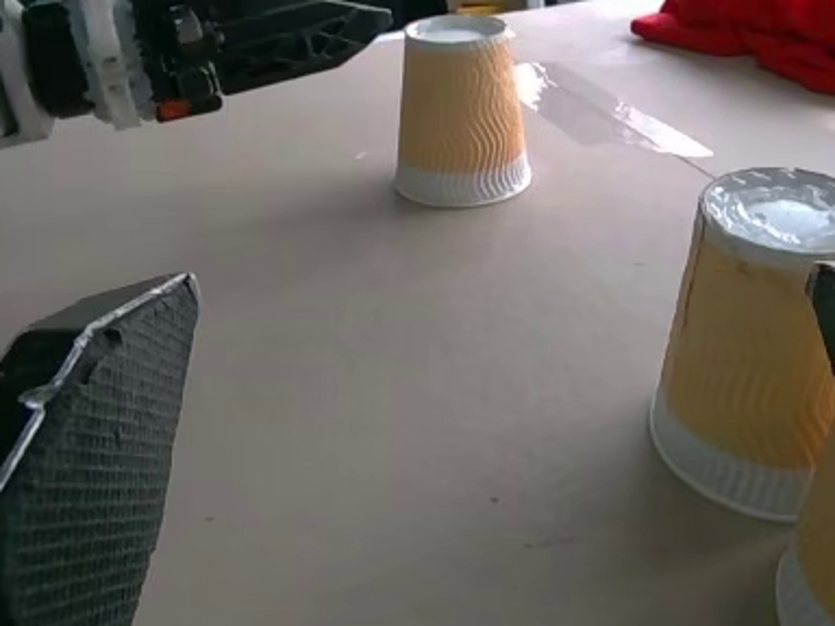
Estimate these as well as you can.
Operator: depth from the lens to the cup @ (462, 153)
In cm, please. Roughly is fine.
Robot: ~43 centimeters
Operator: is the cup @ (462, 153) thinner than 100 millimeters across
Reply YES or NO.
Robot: YES
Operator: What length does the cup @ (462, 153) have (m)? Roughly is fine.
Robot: ~0.10 meters
